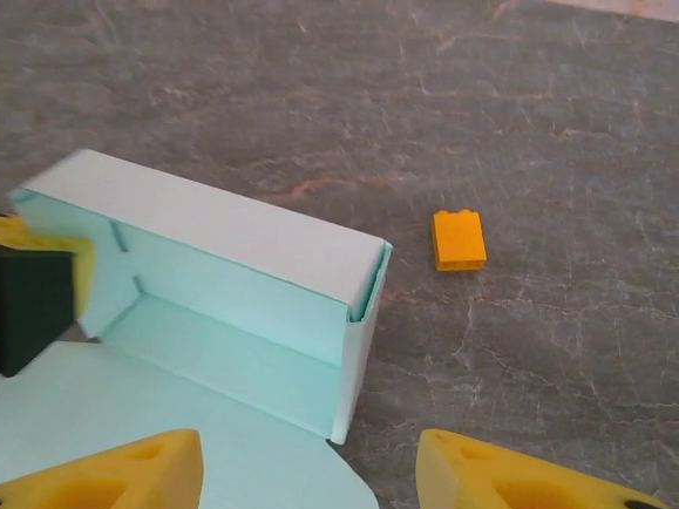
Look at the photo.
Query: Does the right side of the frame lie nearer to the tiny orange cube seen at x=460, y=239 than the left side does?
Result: Yes
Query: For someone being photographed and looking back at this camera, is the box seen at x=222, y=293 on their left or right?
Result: Right
